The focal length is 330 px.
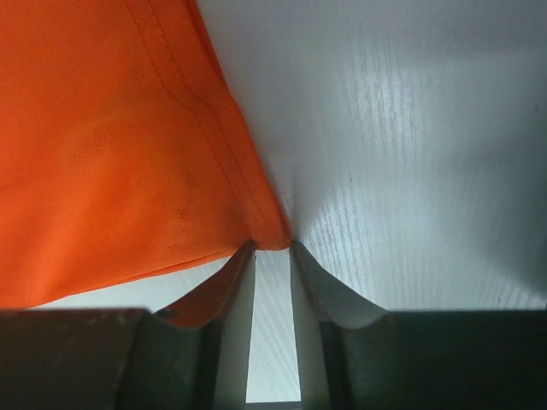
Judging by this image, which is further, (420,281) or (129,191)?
(420,281)

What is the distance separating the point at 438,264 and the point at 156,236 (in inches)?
5.25

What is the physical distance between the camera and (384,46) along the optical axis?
109 mm

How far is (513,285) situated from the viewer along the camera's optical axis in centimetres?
16.7

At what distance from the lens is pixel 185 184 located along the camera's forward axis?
13.4cm

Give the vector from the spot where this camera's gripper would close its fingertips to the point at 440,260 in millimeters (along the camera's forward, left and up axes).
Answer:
(12, -82, -9)

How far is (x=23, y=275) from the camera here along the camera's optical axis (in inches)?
6.52

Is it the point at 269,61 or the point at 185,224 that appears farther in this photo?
the point at 185,224

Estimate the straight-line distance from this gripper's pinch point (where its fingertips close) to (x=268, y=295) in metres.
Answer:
0.051

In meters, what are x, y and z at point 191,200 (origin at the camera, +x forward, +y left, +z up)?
(0.137, 0.034, 0.003)

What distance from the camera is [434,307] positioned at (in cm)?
17.9

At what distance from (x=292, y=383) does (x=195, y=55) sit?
0.223m

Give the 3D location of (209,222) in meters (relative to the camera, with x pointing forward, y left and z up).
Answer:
(0.143, 0.028, -0.007)

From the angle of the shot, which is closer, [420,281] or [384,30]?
[384,30]

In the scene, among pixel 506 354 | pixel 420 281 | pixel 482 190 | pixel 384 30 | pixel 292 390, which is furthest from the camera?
pixel 292 390

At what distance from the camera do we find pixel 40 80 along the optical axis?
0.111 meters

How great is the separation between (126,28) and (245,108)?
0.044 m

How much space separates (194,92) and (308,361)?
0.091m

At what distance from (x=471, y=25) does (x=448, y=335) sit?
10.6 cm

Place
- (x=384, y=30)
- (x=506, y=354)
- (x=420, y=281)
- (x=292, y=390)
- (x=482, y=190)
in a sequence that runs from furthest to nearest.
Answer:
(x=292, y=390) → (x=420, y=281) → (x=482, y=190) → (x=384, y=30) → (x=506, y=354)

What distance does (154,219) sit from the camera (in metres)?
0.143

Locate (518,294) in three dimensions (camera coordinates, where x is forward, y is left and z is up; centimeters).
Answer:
(16.9, -12.5, -4.5)

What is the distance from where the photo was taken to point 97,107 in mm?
116

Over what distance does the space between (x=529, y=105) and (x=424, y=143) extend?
35 mm

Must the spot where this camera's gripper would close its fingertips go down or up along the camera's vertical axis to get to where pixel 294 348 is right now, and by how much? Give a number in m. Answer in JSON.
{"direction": "down", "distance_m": 0.074}

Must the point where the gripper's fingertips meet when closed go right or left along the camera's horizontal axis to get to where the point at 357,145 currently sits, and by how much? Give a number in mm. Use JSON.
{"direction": "right", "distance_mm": 33}

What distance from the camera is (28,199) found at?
0.141m
